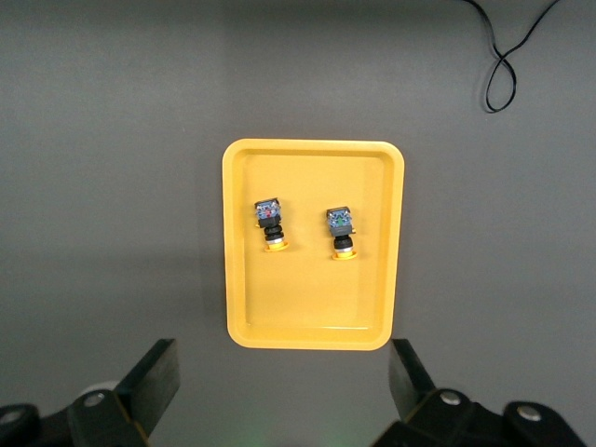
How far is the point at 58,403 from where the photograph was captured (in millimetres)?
658

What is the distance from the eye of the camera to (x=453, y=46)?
511 millimetres

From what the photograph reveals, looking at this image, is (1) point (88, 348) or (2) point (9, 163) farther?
(1) point (88, 348)

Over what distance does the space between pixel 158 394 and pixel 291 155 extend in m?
0.45

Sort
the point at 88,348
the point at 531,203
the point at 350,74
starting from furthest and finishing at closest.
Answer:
the point at 88,348 > the point at 531,203 > the point at 350,74

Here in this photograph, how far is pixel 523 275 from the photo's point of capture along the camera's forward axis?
0.58m

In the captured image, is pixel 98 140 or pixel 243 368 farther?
pixel 243 368

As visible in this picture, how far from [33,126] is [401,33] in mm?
569

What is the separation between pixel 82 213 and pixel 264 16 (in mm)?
417

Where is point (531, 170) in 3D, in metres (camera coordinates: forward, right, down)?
(0.546, 0.352, -0.083)

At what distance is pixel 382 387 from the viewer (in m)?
0.64

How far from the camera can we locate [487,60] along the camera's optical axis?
0.51 meters

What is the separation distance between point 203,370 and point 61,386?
265 millimetres

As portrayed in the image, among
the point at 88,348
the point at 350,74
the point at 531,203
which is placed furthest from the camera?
the point at 88,348

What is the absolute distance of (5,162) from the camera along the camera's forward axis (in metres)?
0.56

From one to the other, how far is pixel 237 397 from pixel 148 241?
0.32 meters

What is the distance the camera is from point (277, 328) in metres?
0.61

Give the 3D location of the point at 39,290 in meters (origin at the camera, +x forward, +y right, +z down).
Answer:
(0.609, -0.446, 0.111)

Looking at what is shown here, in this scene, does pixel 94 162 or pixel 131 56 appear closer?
pixel 131 56

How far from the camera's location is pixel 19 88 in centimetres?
53.9

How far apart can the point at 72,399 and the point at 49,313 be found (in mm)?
171

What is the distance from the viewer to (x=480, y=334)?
60.8 centimetres

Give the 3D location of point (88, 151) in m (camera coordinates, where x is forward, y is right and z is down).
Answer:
(0.556, -0.329, -0.115)
